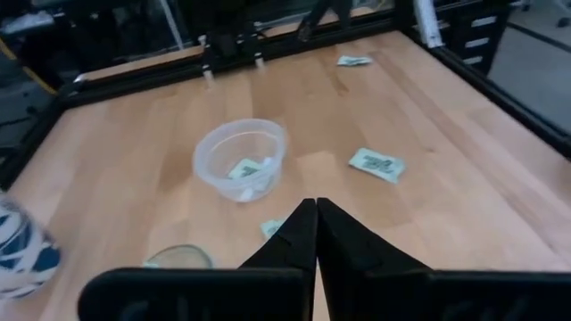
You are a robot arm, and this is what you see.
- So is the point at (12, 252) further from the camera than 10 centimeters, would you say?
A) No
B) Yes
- B)
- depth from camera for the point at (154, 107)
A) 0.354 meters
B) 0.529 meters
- B)
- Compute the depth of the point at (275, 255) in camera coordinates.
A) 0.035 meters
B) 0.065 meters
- B)
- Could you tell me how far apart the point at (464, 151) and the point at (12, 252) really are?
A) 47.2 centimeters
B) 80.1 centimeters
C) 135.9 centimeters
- A)
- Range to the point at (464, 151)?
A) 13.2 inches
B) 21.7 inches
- A)
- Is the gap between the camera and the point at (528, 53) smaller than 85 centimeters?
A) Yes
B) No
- B)
